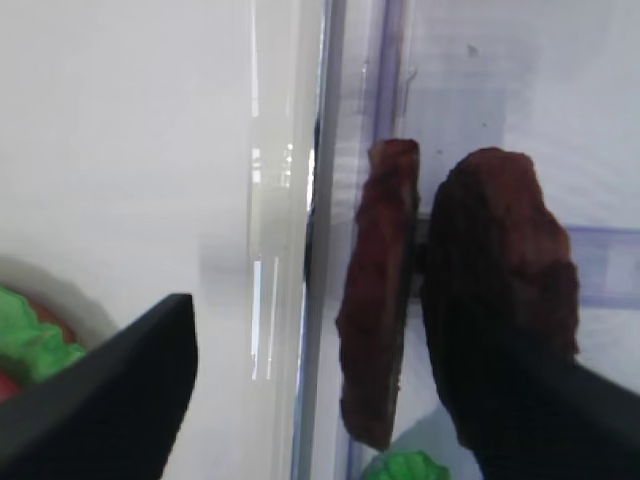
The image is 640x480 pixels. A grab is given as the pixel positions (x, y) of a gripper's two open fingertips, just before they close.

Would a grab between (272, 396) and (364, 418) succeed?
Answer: No

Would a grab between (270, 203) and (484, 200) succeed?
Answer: No

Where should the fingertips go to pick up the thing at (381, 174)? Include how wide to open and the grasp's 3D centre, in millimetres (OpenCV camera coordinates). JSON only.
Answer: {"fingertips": [[292, 283], [417, 295]], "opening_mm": 36, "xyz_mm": [9, 19, 140]}

